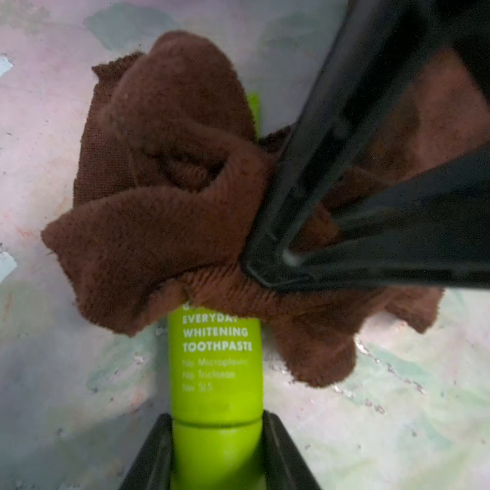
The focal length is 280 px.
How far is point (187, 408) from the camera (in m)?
0.082
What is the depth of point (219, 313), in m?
0.085
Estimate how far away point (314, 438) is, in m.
0.100
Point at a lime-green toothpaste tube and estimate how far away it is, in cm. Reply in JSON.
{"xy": [213, 341], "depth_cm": 8.3}
